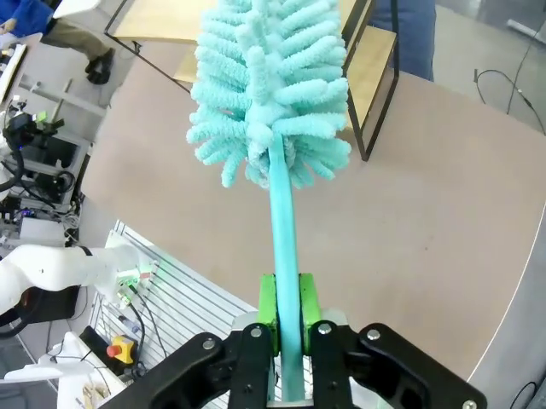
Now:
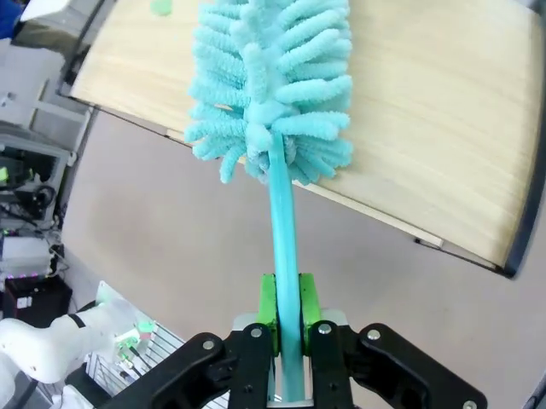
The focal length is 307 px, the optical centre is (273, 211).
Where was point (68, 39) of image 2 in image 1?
[93, 40]
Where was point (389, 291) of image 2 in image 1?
[344, 204]
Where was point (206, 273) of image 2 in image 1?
[198, 197]
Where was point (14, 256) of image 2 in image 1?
[30, 236]
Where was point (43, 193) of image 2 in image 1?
[62, 178]
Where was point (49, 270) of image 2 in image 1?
hidden
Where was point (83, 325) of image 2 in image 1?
[90, 254]
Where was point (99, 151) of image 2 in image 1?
[121, 113]
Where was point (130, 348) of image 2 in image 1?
[130, 286]
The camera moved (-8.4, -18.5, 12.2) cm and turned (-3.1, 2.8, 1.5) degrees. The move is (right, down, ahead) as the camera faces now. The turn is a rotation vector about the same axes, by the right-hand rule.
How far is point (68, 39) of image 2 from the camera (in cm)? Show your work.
In image 1: (93, 40)
Lens distortion: too large to triangulate
Depth ≈ 169.8 cm
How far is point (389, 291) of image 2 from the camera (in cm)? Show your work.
In image 1: (344, 204)
Lens distortion: too large to triangulate
Depth ≈ 47.8 cm
